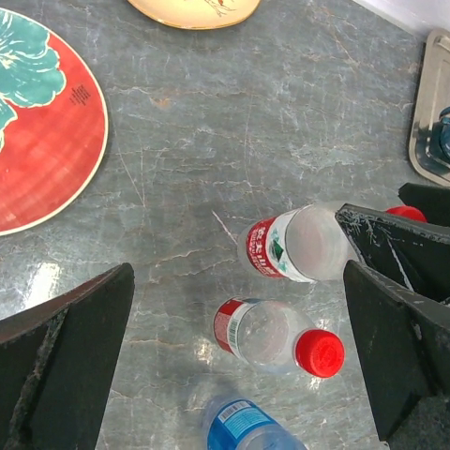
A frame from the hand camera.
To line up with the gripper, the bottle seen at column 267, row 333 must be moved to the left in this image.
Best lateral move for the gripper to clear the red cap seen at column 319, row 349: left.
